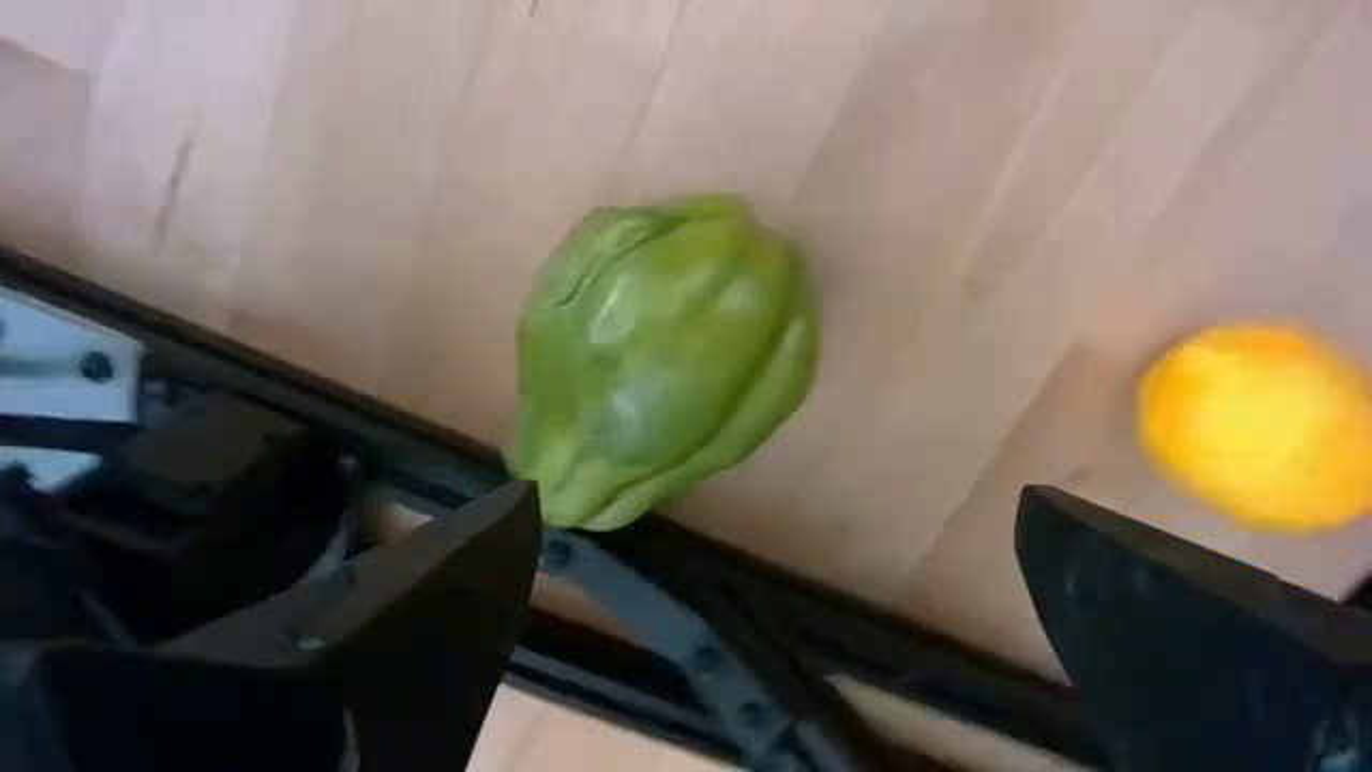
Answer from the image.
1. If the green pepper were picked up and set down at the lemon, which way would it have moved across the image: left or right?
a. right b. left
a
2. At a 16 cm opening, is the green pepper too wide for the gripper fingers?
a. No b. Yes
a
